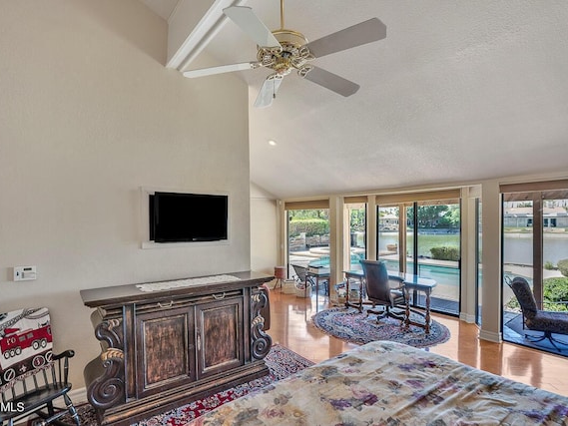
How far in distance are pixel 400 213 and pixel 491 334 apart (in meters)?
2.46

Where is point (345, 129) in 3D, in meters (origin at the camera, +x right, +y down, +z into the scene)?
(0.81, -1.10, 3.96)

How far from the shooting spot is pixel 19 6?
7.61 ft

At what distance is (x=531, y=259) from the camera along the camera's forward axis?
4.25 metres

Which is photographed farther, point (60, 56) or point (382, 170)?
point (382, 170)

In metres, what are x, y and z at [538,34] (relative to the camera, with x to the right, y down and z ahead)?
(1.79, -1.26, 2.19)

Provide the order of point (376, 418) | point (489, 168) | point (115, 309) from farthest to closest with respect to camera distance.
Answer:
point (489, 168) > point (115, 309) > point (376, 418)

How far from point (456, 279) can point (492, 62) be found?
385cm

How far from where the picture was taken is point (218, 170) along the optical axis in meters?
3.31

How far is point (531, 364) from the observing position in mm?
3481

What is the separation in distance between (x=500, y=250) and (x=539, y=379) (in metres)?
1.63

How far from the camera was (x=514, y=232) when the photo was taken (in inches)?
170

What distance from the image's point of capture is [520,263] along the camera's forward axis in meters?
4.31

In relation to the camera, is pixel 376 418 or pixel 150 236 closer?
pixel 376 418

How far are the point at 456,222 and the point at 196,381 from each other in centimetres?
475

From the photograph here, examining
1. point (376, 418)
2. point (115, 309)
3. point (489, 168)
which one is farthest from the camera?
point (489, 168)

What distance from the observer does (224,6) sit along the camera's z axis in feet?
6.93

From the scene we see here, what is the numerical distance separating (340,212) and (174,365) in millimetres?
4666

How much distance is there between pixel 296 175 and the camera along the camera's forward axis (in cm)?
598

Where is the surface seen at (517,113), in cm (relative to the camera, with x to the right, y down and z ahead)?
(222, -95, 294)

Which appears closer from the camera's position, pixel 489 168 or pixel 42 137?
pixel 42 137

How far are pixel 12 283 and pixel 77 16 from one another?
2313 millimetres

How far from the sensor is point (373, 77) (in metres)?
2.96
